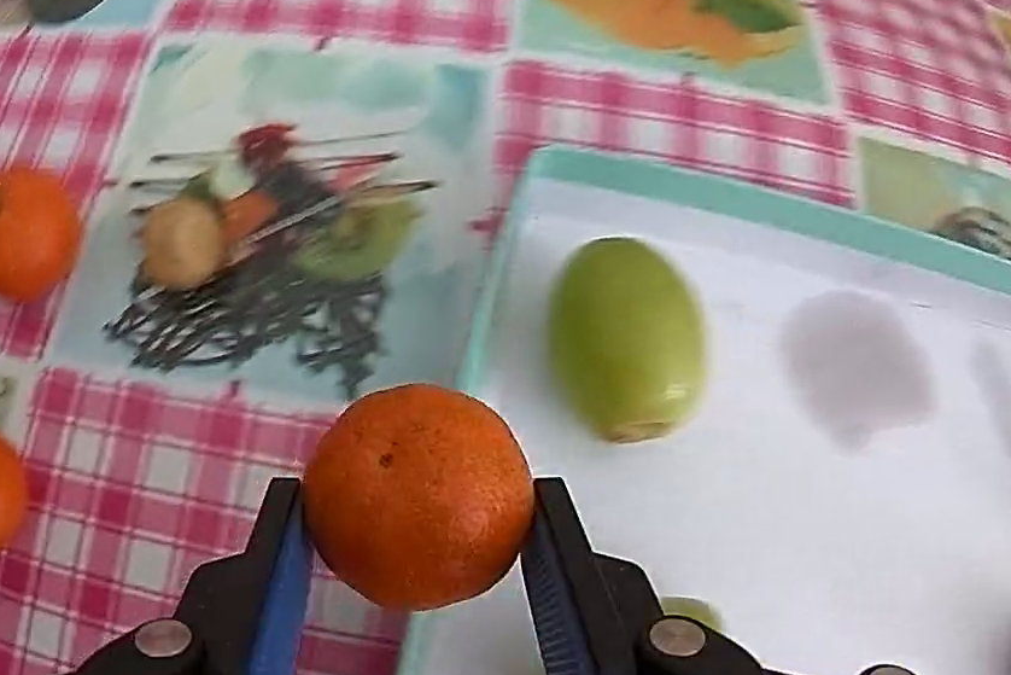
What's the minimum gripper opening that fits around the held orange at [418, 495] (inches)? 1.3
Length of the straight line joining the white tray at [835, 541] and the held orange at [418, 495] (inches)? 5.5
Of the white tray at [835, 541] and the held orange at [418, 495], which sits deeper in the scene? white tray
